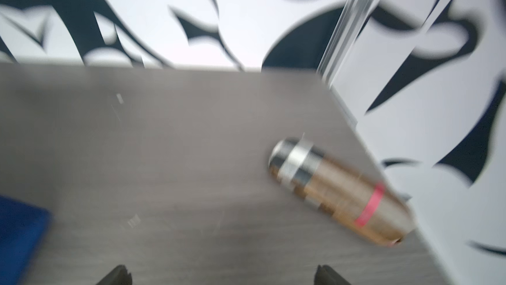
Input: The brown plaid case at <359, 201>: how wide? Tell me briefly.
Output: Edge to edge, the brown plaid case at <359, 201> spans 57 millimetres.
